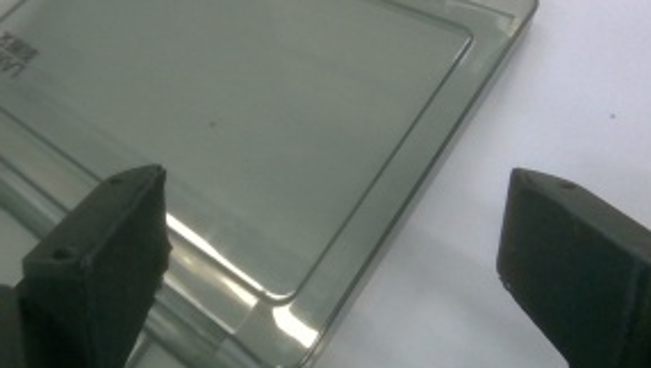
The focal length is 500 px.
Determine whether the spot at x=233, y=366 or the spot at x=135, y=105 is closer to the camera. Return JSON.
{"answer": "spot at x=233, y=366"}

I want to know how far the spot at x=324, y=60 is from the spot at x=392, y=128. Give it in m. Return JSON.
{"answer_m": 0.037}

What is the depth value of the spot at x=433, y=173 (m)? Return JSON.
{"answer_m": 0.153}

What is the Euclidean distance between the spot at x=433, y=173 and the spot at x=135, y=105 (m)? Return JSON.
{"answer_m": 0.113}

